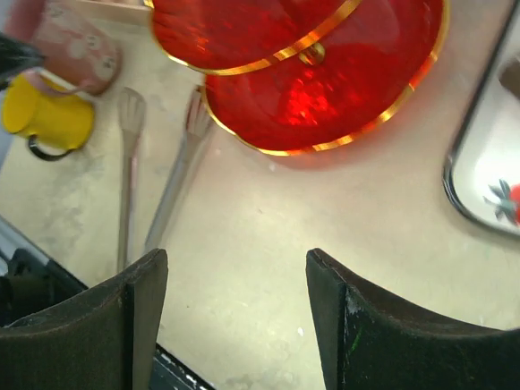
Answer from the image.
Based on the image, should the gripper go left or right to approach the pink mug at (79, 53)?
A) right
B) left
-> B) left
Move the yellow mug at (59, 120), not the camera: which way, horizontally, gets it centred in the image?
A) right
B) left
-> A) right
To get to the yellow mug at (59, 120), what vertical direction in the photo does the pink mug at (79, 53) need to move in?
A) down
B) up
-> A) down
